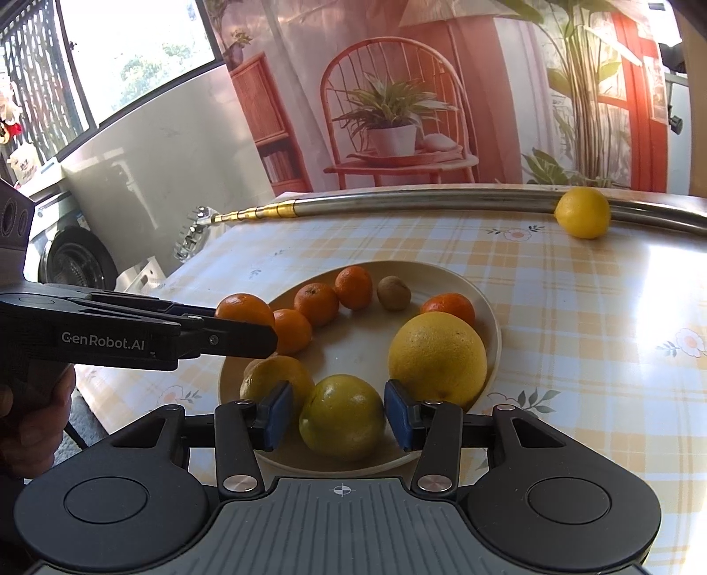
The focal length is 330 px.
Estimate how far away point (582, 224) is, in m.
0.254
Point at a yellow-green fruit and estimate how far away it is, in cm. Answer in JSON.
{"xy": [341, 417], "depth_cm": 12.7}
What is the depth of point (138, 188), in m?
1.198
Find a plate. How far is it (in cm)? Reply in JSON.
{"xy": [488, 330], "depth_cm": 19.3}
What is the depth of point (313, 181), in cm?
101.5
